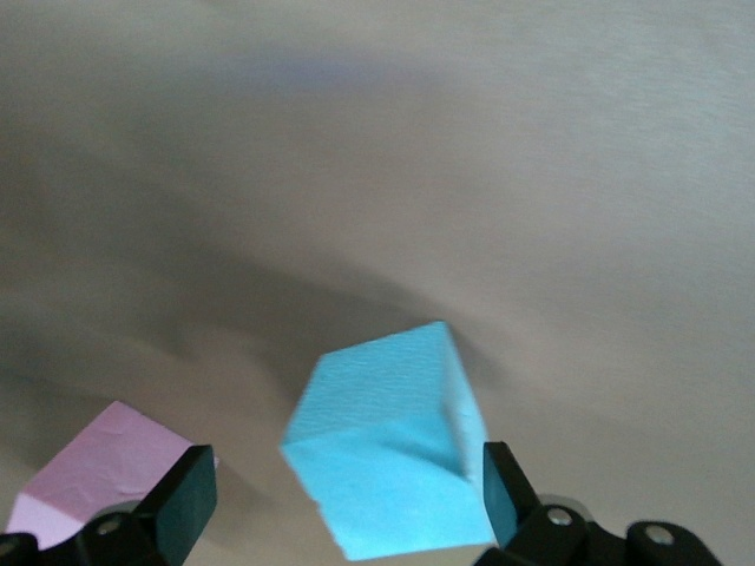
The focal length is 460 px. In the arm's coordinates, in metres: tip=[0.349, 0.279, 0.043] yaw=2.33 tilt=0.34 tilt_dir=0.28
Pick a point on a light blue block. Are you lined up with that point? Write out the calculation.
Light blue block: at (386, 435)
Going straight down, the gripper lands at: (350, 450)
Error right in the picture ≈ 0.015 m
Error up in the picture ≈ 0.020 m
Picture right, in the arm's axes = (cos(yaw), sin(yaw)) = (cos(2.33), sin(2.33)) = (-0.688, 0.725)
Picture up, in the arm's axes = (-sin(yaw), cos(yaw)) = (-0.725, -0.688)
Move = error right * picture right + error up * picture up = 0.015 * (-0.688, 0.725) + 0.020 * (-0.725, -0.688) = (-0.025, -0.003) m
Goal = tip + move = (0.349, 0.279) + (-0.025, -0.003) = (0.324, 0.276) m
Distance to move = sqrt((-0.025)^2 + (-0.003)^2) = 0.025 m
Lined up (within 0.02 m)? 0.025 >= 0.02, so no
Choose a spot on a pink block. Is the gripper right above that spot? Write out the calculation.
Pink block: at (124, 453)
Going straight down, the gripper lands at: (350, 450)
Error right in the picture ≈ -0.118 m
Error up in the picture ≈ -0.042 m
Picture right, in the arm's axes = (cos(yaw), sin(yaw)) = (cos(2.33), sin(2.33)) = (-0.688, 0.725)
Picture up, in the arm's axes = (-sin(yaw), cos(yaw)) = (-0.725, -0.688)
Move = error right * picture right + error up * picture up = -0.118 * (-0.688, 0.725) + (-0.042) * (-0.725, -0.688) = (0.112, -0.057) m
Goal = tip + move = (0.349, 0.279) + (0.112, -0.057) = (0.461, 0.222) m
Distance to move = sqrt(0.112^2 + (-0.057)^2) = 0.126 m
Lined up (within 0.02 m)? 0.126 >= 0.02, so no
